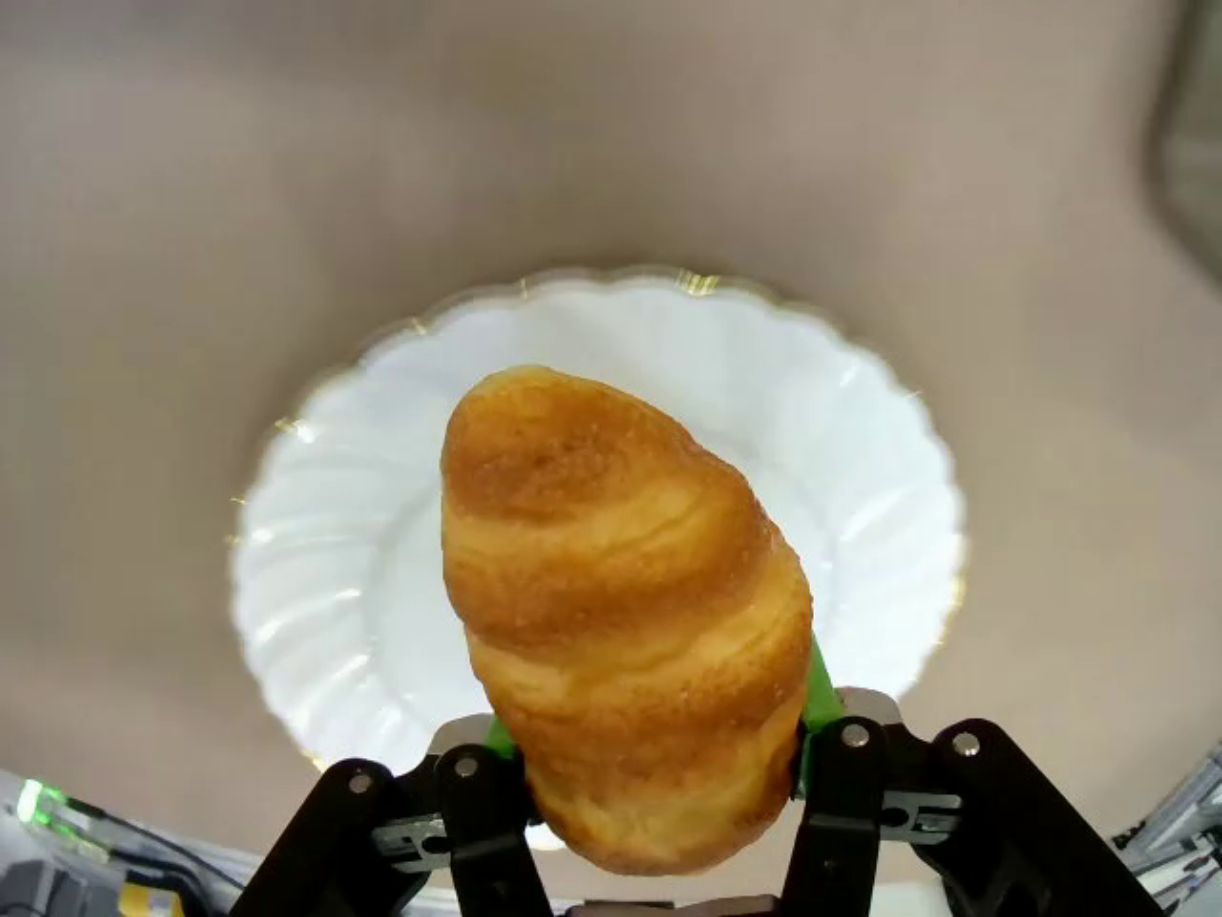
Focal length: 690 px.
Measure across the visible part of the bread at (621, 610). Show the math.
Actual size ≈ 5.0 cm
Edges: (480, 677), (779, 536)
Apparent size = sqrt((779 - 480)^2 + (677 - 536)^2) = 331 px
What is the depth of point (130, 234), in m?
0.131
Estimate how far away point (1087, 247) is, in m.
0.160
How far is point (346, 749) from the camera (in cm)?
21.2
